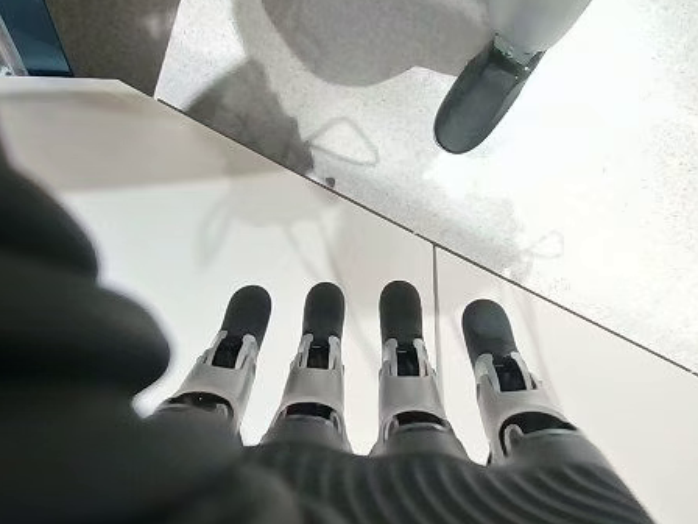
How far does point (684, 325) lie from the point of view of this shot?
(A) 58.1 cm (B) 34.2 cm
A
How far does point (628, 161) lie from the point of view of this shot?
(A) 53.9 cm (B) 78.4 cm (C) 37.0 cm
A
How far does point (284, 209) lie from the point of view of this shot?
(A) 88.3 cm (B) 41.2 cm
B
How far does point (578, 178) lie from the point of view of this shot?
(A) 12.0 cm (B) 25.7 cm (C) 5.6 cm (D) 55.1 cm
D
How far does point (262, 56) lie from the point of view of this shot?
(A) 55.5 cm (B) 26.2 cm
A
